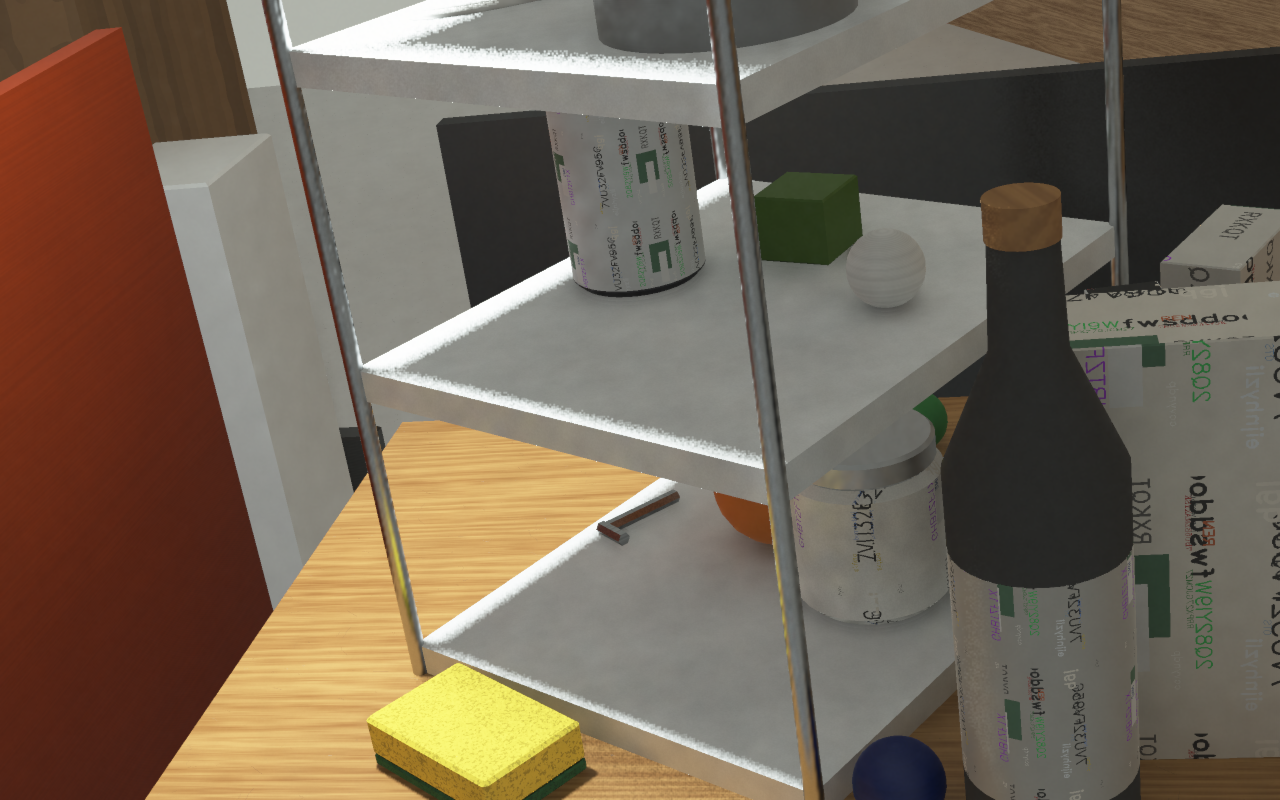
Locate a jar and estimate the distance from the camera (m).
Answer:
(875, 529), 0.918 m

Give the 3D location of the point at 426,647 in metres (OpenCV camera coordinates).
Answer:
(-0.118, 0.137, 0.991)

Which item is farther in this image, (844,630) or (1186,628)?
(844,630)

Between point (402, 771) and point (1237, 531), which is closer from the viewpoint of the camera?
point (1237, 531)

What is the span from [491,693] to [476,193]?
64.4cm

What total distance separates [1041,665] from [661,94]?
27.6cm

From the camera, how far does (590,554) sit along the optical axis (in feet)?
3.479

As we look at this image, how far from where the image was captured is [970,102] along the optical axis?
4.482 feet

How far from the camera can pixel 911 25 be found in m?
0.778

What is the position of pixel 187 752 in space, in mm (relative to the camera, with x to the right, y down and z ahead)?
(-242, 189, 961)

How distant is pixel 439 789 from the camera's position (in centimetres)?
88.5

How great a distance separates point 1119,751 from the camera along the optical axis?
75.3 centimetres

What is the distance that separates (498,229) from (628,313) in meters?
0.560

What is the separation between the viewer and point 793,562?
771 millimetres

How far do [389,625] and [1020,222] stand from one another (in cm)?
51.8

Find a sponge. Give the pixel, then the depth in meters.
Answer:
(476, 740), 0.883 meters

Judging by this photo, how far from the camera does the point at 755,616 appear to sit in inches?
38.29

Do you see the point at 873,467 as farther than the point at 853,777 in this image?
Yes

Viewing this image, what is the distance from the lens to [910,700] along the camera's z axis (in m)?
0.882
